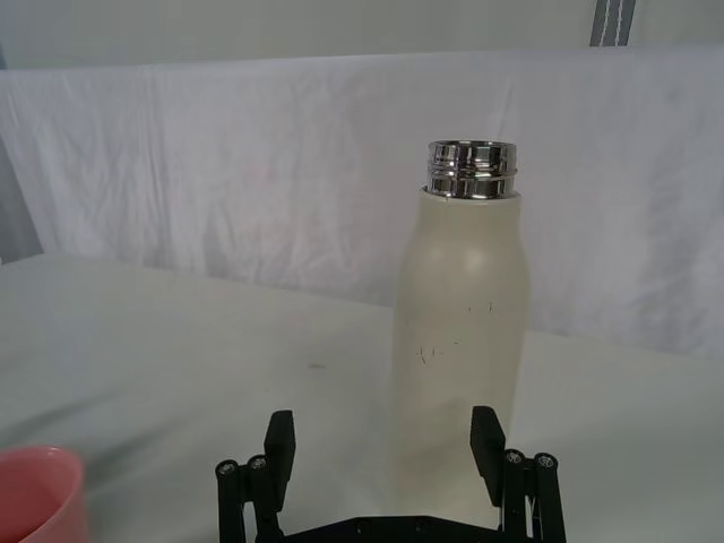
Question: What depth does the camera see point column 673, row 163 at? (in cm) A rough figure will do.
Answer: 47 centimeters

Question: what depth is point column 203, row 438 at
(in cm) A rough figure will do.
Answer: 36 centimeters

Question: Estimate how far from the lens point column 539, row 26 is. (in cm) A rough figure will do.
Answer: 67 centimeters

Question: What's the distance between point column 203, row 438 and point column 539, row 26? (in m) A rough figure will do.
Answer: 0.72 meters

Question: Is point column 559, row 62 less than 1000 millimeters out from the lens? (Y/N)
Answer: Y

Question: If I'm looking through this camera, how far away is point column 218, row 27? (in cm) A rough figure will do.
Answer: 82 centimeters

